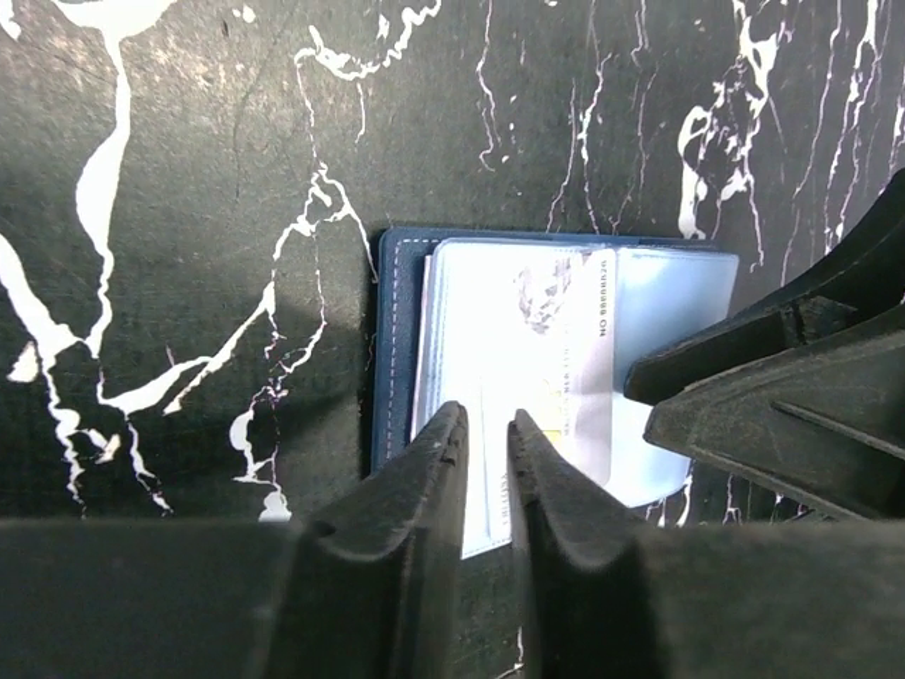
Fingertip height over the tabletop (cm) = 3.3
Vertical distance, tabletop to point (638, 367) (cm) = 1.8
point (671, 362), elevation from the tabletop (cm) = 2.5
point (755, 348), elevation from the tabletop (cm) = 4.4
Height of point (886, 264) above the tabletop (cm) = 6.9
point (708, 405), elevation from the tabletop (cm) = 5.5
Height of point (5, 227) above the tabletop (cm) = 0.0
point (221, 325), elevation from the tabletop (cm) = 0.0
